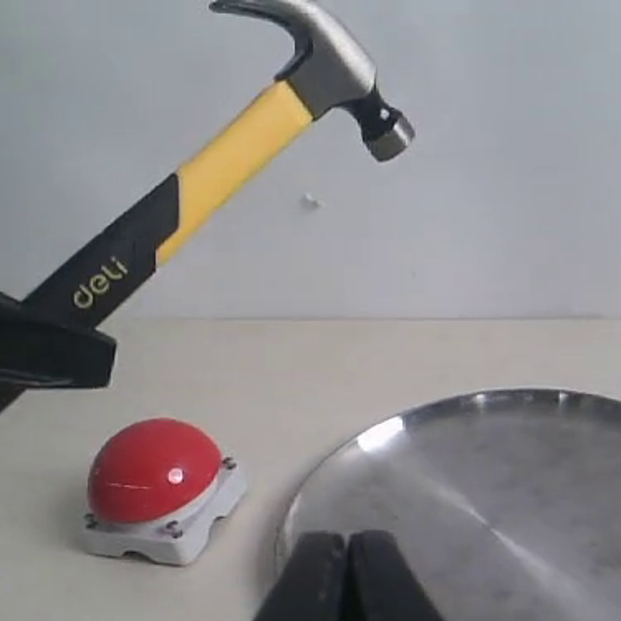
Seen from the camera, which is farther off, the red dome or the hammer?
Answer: the red dome
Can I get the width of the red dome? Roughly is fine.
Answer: 90 millimetres
